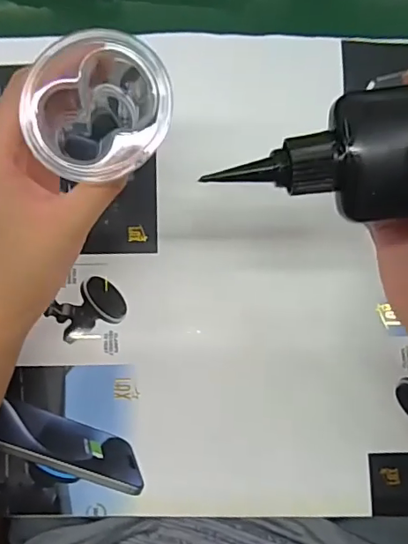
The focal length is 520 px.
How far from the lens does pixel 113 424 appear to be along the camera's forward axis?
1.122 ft

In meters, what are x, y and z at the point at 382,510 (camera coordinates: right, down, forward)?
(0.115, 0.156, 0.354)

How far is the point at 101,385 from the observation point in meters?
0.345

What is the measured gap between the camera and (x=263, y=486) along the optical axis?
34.0 cm

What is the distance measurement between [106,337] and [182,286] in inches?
2.48

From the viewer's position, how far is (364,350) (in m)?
0.364

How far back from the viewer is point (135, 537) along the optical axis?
425 mm

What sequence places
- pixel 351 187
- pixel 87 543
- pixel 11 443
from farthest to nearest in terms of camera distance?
pixel 87 543 > pixel 11 443 > pixel 351 187

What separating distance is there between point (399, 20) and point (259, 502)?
52.3cm

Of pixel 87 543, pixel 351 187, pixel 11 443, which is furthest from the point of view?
pixel 87 543

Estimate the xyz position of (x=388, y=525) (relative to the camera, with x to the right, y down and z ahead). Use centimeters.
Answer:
(16.3, 22.9, 48.8)

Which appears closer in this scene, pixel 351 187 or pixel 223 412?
pixel 351 187

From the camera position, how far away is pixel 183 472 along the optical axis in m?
0.341

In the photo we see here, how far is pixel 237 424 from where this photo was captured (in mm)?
349

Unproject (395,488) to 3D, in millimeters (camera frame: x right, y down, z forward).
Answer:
(124, 143, 357)

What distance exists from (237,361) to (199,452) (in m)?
0.065

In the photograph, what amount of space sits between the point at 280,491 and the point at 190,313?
0.418 ft

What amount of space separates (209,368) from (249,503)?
0.288ft

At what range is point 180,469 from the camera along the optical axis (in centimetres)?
34.1

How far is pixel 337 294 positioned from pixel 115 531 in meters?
0.273

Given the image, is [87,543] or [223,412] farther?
[87,543]

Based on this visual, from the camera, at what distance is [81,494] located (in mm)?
333

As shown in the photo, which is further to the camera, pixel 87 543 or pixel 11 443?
pixel 87 543
